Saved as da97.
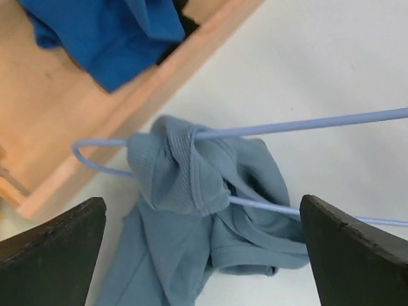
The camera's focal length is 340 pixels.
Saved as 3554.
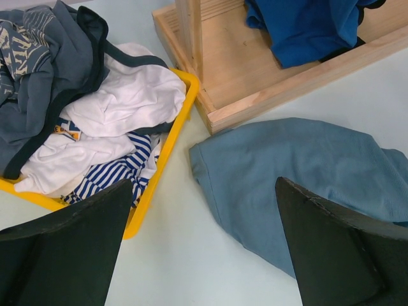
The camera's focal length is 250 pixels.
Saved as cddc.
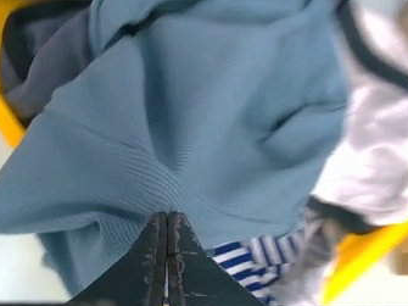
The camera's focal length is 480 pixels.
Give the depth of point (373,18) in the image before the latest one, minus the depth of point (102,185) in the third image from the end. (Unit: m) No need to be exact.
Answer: 0.07 meters
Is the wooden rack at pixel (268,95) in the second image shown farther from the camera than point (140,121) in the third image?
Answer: yes
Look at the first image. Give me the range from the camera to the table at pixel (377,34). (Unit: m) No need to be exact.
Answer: approximately 0.50 meters
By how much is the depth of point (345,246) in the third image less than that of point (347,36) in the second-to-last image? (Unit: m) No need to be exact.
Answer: 0.05 meters
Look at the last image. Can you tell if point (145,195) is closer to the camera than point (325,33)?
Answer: yes
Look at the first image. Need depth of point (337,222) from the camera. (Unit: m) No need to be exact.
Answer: approximately 0.11 meters
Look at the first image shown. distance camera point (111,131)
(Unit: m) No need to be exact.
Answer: approximately 0.36 meters
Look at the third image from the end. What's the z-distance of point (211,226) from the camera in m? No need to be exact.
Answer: approximately 0.34 meters
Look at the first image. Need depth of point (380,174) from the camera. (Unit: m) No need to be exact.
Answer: approximately 0.43 meters
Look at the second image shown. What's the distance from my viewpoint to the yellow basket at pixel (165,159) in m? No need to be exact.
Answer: approximately 0.33 meters
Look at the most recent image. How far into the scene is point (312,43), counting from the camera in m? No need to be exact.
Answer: approximately 0.26 meters
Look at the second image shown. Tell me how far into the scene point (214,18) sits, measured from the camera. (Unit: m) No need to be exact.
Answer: approximately 0.48 meters
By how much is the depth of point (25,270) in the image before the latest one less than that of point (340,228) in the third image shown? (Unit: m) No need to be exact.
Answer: 0.27 meters
